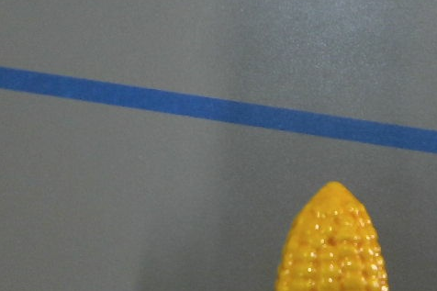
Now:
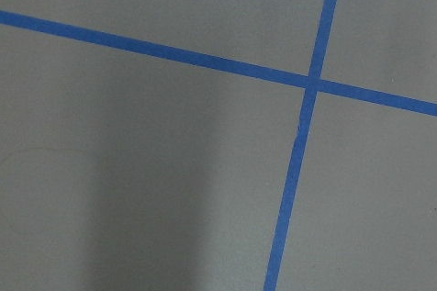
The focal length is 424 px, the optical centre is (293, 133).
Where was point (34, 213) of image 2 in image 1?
out of view
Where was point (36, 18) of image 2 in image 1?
[177, 93]
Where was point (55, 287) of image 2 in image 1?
out of view
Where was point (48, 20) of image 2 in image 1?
[198, 95]
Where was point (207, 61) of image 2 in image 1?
out of view
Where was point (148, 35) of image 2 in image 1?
[373, 109]
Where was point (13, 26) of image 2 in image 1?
[137, 107]
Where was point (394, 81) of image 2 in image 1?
out of view
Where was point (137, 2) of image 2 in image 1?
[349, 56]
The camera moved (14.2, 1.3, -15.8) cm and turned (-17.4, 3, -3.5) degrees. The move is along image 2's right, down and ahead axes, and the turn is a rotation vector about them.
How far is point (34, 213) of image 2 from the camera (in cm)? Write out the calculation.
In image 1: out of view, so can't triangulate
Depth by eye ≈ 33.4 cm
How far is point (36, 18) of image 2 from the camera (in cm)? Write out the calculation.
In image 1: (177, 93)
Lens distortion: small
Without the rotation = (177, 93) rotated by (17.4, -3, 3.5) degrees = (149, -56)
Disparity in x = 149 - 36 = 113 px
Pixels from centre = 149 - 293 = -144 px
Depth = (focal length * move right - pixels from centre * move ahead) / disparity = (424 * 14.2 - (-144) * (-15.8)) / 113 = (6020.8 - 2275.2) / 113 = 3745.6 / 113 = 33.1 cm
